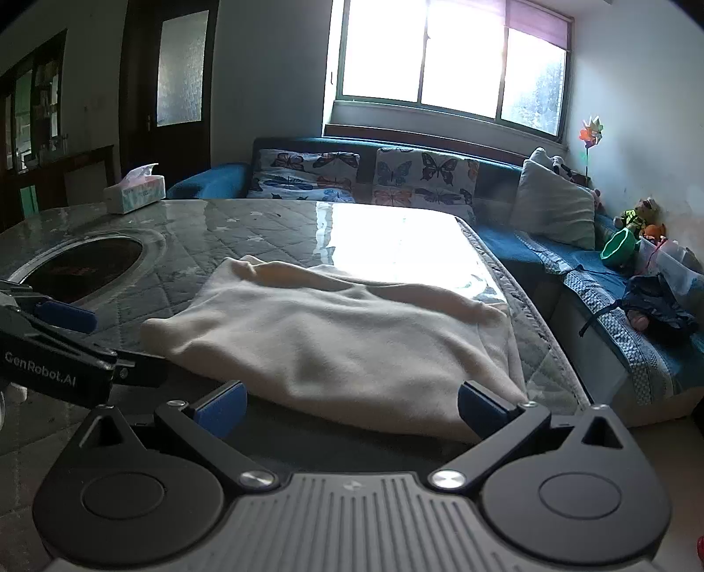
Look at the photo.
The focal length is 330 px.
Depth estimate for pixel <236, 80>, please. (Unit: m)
1.67
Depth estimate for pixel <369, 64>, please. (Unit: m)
2.18
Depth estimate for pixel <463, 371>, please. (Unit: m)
0.21
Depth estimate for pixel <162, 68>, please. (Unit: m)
1.80
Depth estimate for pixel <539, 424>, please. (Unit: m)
0.07
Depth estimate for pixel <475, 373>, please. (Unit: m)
0.20
